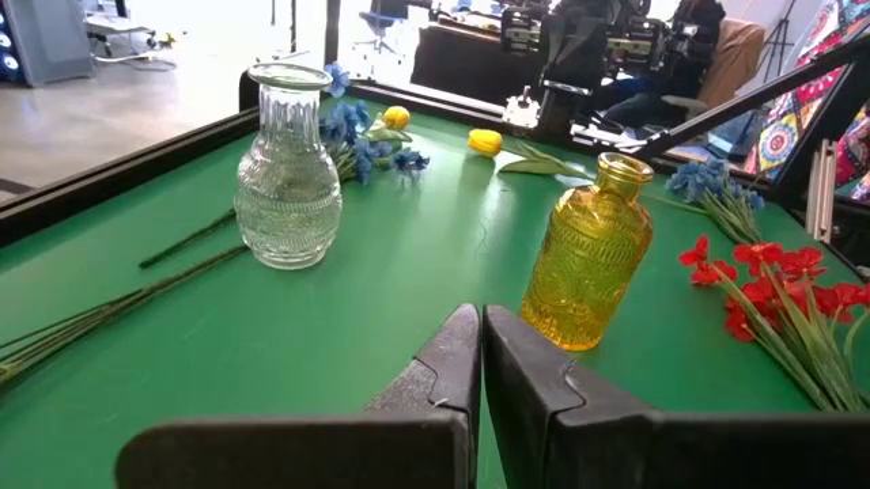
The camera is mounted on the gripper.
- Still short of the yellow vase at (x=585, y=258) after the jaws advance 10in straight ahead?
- no
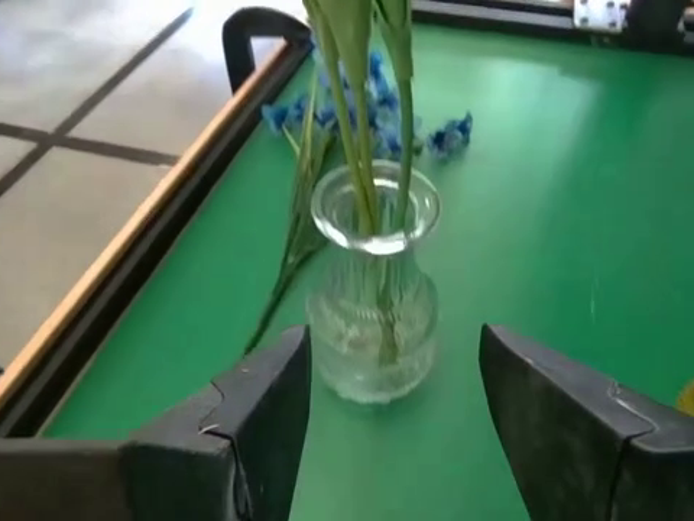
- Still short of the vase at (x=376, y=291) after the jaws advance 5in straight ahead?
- no
